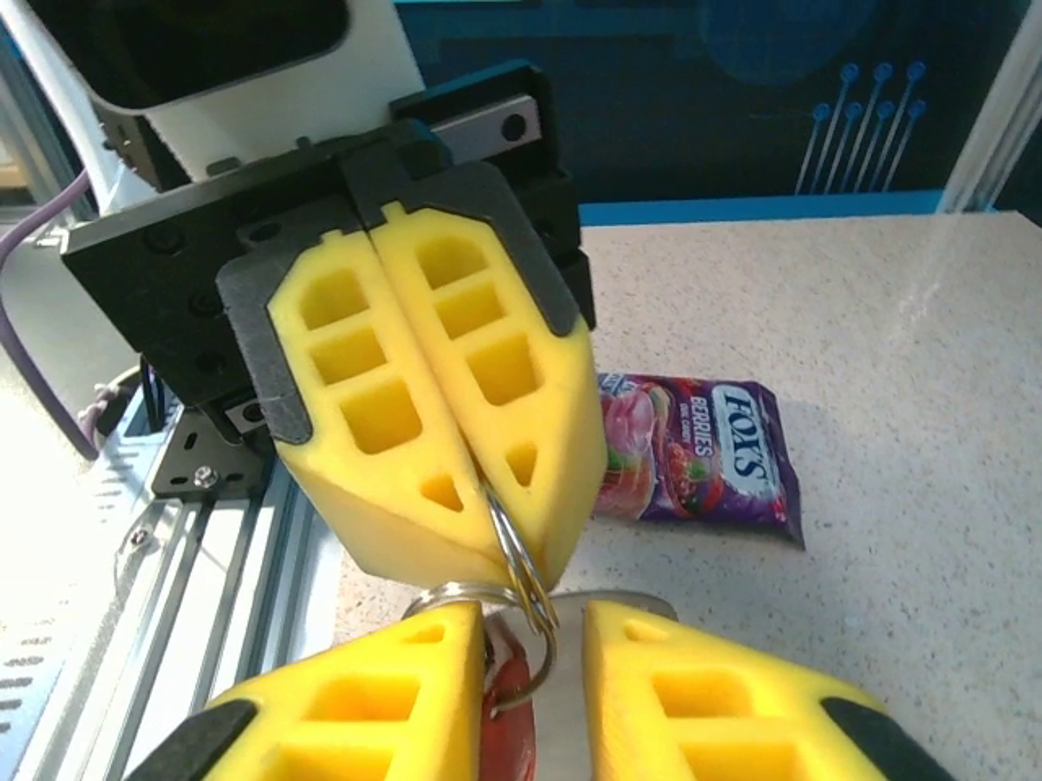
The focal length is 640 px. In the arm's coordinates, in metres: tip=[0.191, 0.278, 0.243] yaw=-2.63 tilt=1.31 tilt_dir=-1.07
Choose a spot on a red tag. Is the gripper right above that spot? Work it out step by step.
Red tag: at (508, 733)
Going straight down, the gripper lands at: (532, 633)
Offset right in the picture: about -0.003 m
Offset up in the picture: about -0.006 m
Picture right, in the arm's axes = (cos(yaw), sin(yaw)) = (cos(-2.63), sin(-2.63)) = (-0.872, -0.490)
Picture up, in the arm's axes = (-sin(yaw), cos(yaw)) = (0.490, -0.872)
Move = offset right * picture right + offset up * picture up = -0.003 * (-0.872, -0.490) + (-0.006) * (0.490, -0.872) = (0.000, 0.007) m
Goal = tip + move = (0.191, 0.278) + (0.000, 0.007) = (0.191, 0.285) m
Length of the move = sqrt(0.000^2 + 0.007^2) = 0.007 m
Lined up (within 0.02 m)? 0.007 < 0.02, so yes
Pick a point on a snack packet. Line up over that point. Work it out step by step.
Snack packet: at (696, 446)
Going straight down, the gripper lands at: (532, 633)
Offset right in the picture: about 0.110 m
Offset up in the picture: about 0.231 m
Picture right, in the arm's axes = (cos(yaw), sin(yaw)) = (cos(-2.63), sin(-2.63)) = (-0.872, -0.490)
Picture up, in the arm's axes = (-sin(yaw), cos(yaw)) = (0.490, -0.872)
Move = offset right * picture right + offset up * picture up = 0.110 * (-0.872, -0.490) + 0.231 * (0.490, -0.872) = (0.017, -0.255) m
Goal = tip + move = (0.191, 0.278) + (0.017, -0.255) = (0.208, 0.023) m
Length of the move = sqrt(0.017^2 + (-0.255)^2) = 0.256 m
Lined up before moving (within 0.02 m)? 0.256 >= 0.02, so no
